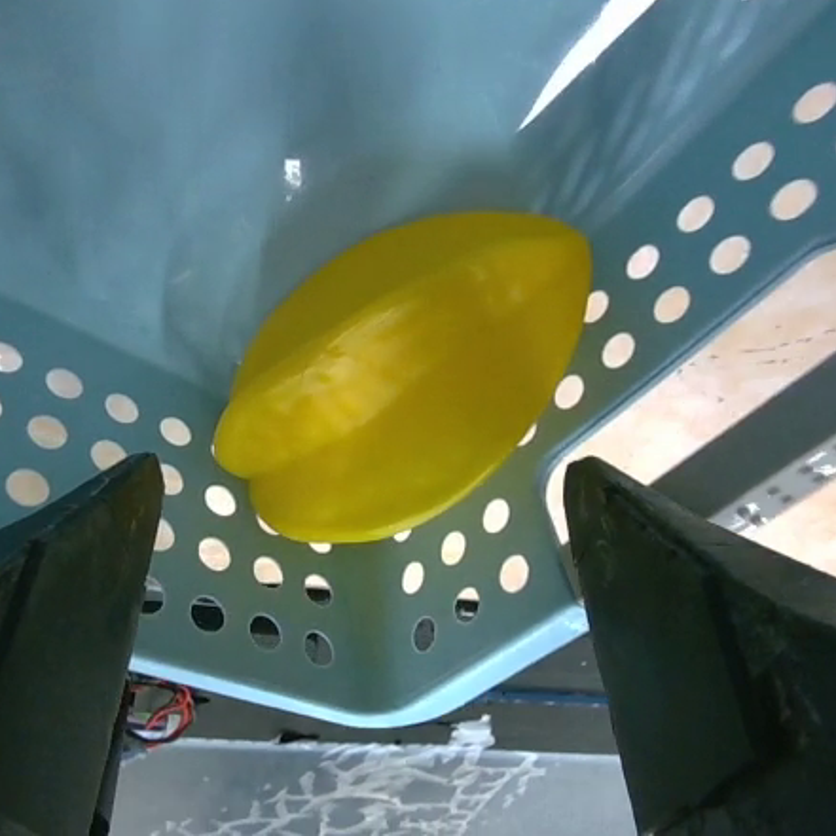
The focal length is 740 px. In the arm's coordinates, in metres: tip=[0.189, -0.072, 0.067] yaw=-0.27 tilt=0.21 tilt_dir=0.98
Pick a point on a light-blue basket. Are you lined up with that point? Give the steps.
Light-blue basket: at (50, 158)
Going straight down, the gripper lands at: (362, 441)
Gap right in the picture ≈ -0.065 m
Gap up in the picture ≈ 0.048 m
Picture right, in the arm's axes = (cos(yaw), sin(yaw)) = (cos(-0.27), sin(-0.27)) = (0.964, -0.267)
Picture up, in the arm's axes = (-sin(yaw), cos(yaw)) = (0.267, 0.964)
Move = gap right × picture right + gap up × picture up = -0.065 × (0.964, -0.267) + 0.048 × (0.267, 0.964) = (-0.050, 0.064) m
Target = tip + move = (0.189, -0.072) + (-0.050, 0.064) = (0.139, -0.008) m
Length of the move = √((-0.050)² + 0.064²) = 0.081 m
Lined up (within 0.02 m)? 0.081 ≥ 0.02, so no
